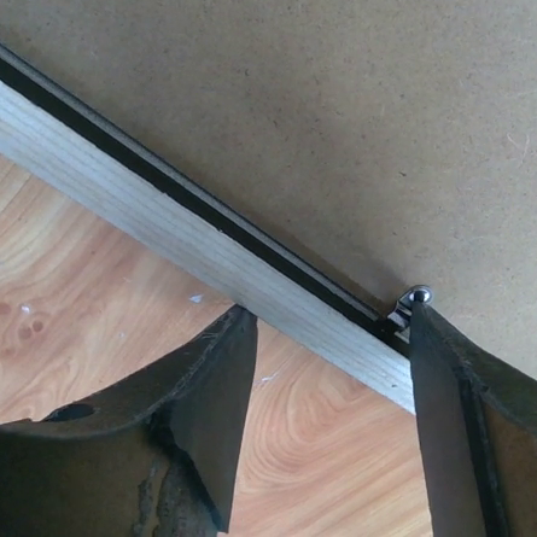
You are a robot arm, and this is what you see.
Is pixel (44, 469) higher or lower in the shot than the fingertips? Lower.
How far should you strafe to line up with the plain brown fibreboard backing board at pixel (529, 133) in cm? 4.7 cm to the right.
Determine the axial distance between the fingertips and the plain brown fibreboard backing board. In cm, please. 2.0 cm.
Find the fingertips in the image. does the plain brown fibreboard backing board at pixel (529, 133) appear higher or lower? Higher.
